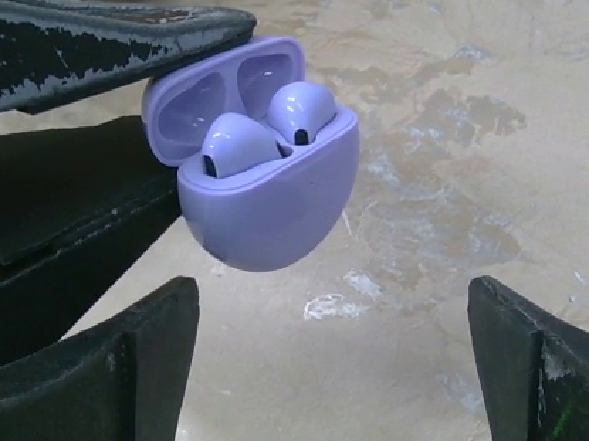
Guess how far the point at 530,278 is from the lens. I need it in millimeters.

~272mm

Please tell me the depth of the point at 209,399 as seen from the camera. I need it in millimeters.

~274mm

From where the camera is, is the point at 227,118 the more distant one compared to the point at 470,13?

no

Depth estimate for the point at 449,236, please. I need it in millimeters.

~291mm

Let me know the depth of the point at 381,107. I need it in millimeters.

~341mm

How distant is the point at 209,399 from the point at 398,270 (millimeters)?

~114mm

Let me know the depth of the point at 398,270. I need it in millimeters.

~288mm

